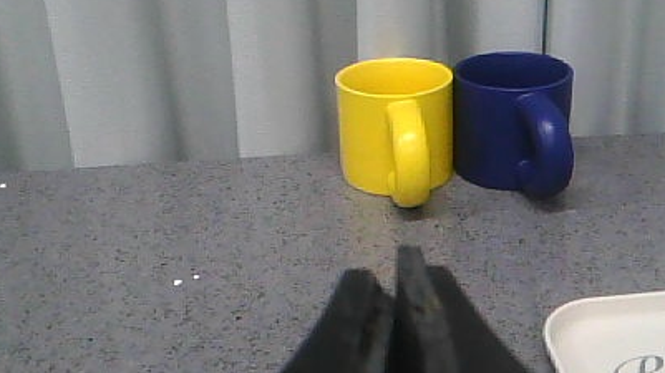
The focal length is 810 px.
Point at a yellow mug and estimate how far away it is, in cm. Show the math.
Position in the image: (395, 100)
Edges: (340, 132), (451, 132)
Span in pixels = 451 - 340 = 111 px
Real span: about 8.3 cm
Distance = focal length * real span / span in pixels = 810 * 8.3 / 111 = 60.6 cm
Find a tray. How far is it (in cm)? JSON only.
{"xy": [627, 355], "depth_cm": 42.5}
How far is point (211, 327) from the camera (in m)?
0.47
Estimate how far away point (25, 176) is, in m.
0.66
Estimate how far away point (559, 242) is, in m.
0.53
